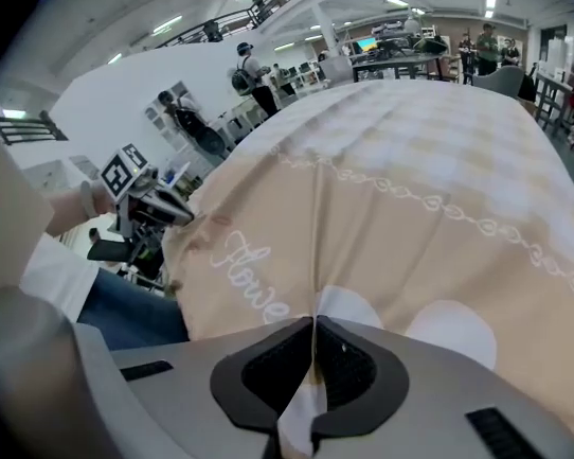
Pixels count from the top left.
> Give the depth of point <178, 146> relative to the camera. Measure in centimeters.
Approximately 277.9 centimeters.
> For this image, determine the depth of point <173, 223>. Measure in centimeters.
Approximately 27.3 centimeters.
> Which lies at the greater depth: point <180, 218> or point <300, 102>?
Point <300, 102>.
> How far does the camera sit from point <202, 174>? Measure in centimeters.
Approximately 326.2 centimeters.
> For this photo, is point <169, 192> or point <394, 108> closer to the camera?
Point <394, 108>.
